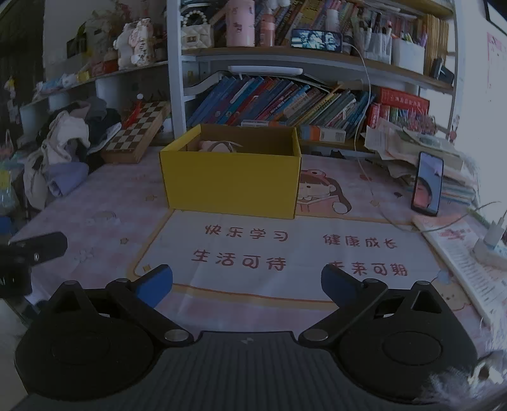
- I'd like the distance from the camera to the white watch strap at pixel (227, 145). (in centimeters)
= 55.4
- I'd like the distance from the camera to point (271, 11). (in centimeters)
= 51.2
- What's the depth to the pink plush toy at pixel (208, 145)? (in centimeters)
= 53.1
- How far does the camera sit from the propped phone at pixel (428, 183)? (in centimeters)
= 43.6
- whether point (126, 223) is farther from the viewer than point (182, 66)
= No
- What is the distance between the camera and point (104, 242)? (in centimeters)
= 35.5
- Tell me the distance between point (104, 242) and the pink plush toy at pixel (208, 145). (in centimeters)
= 31.4
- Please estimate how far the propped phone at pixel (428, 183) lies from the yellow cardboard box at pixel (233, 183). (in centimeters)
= 45.5
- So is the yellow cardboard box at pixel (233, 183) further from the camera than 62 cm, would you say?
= No
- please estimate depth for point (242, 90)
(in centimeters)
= 71.5
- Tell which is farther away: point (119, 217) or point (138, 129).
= point (138, 129)
